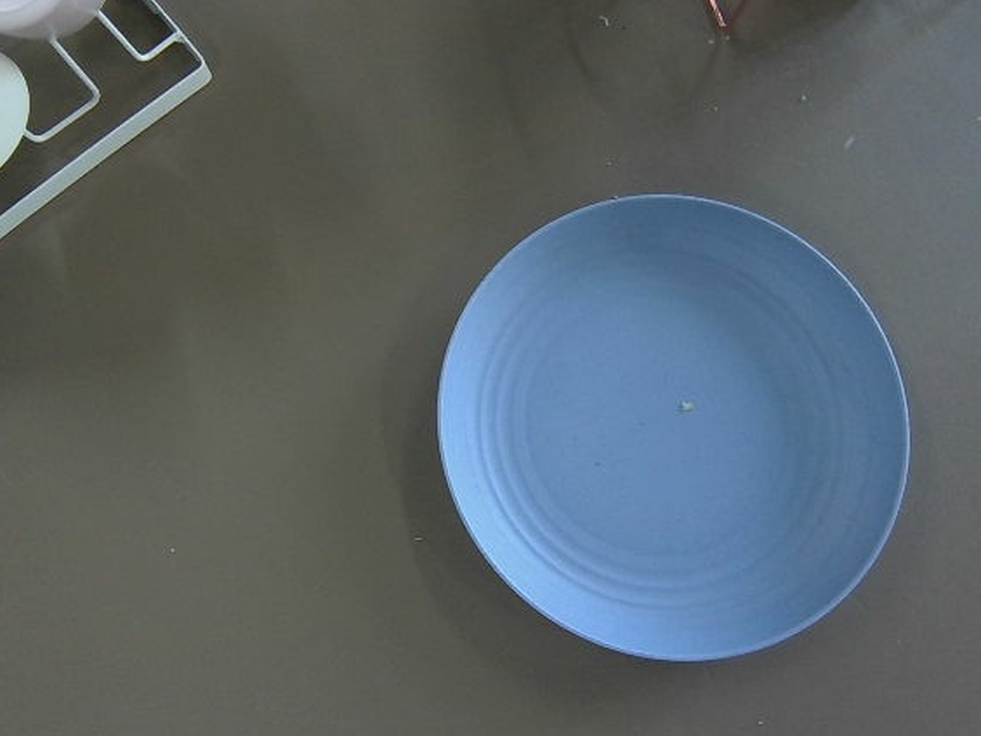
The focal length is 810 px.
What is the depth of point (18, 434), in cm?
42.1
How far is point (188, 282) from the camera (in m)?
0.435
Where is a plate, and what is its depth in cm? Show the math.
Location: (674, 407)
Edge pixels: (440, 427), (907, 427)
Span in pixels = 907 - 440 = 467 px
Actual span: about 22.5 cm
Distance from the camera = focal length * actual span / span in pixels = 810 * 22.5 / 467 = 39.0 cm
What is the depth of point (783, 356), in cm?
41.4
